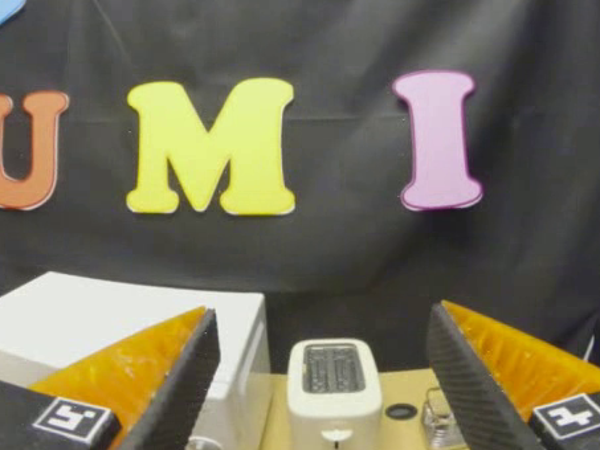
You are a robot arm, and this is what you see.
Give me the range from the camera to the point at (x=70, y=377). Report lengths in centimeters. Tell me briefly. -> Roughly 9.9 centimeters from the viewpoint.
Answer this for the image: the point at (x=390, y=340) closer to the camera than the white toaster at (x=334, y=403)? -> no
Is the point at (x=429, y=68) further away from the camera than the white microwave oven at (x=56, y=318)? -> yes
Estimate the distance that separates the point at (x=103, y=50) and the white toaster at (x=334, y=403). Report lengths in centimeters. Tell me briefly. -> Somewhere around 88.3 centimeters.
